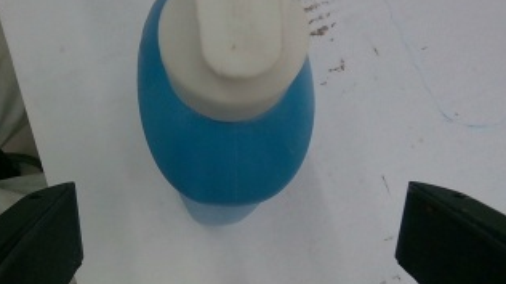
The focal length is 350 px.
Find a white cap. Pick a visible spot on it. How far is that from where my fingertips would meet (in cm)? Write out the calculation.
Where the fingertips would meet: pixel (233, 196), depth ≈ 11.2 cm
White cap: pixel (232, 26), depth ≈ 6.4 cm
Ahead = object depth − fingertip depth = 6.4 − 11.2 = -4.8 cm
Right of the fingertips ≈ -0.4 cm
Down from the fingertips ≈ -3.4 cm
Straight-line distance = √(ahead² + right² + down²) = √((-4.8)² + (-0.4)² + (-3.4)²) = 5.9 cm
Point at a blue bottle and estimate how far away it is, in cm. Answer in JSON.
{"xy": [228, 161], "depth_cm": 9.0}
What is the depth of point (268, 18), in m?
0.065
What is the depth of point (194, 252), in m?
0.252
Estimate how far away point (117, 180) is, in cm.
26.0
